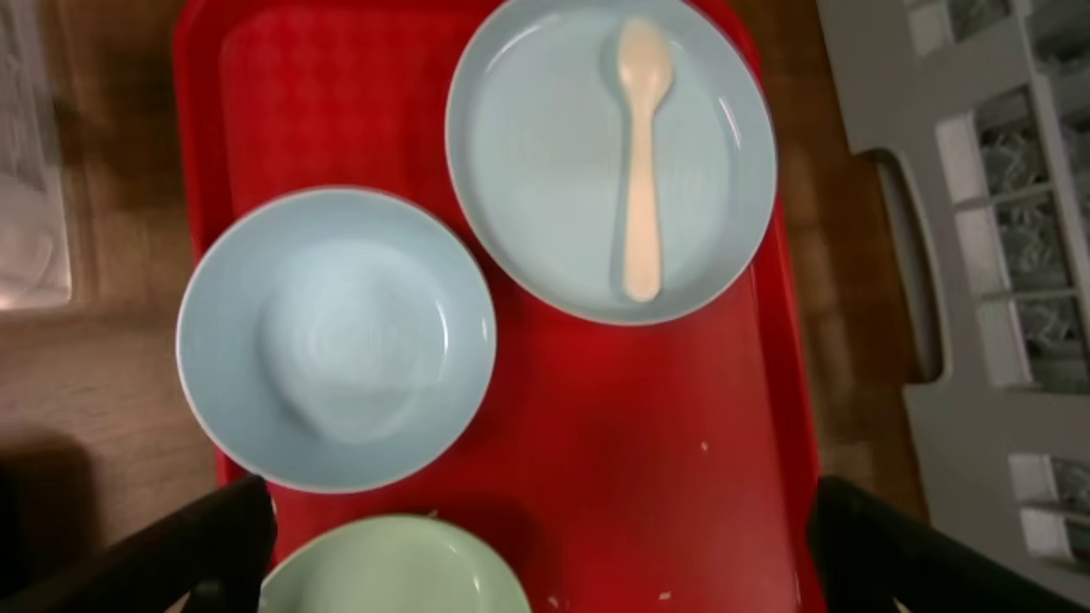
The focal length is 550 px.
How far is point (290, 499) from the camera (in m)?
0.25
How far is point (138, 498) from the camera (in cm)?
23.6
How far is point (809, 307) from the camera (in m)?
0.34
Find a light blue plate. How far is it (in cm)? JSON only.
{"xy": [535, 116], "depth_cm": 29.2}
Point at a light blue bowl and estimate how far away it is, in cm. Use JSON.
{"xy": [338, 317], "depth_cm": 26.0}
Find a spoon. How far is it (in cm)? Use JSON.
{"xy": [644, 67], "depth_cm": 30.5}
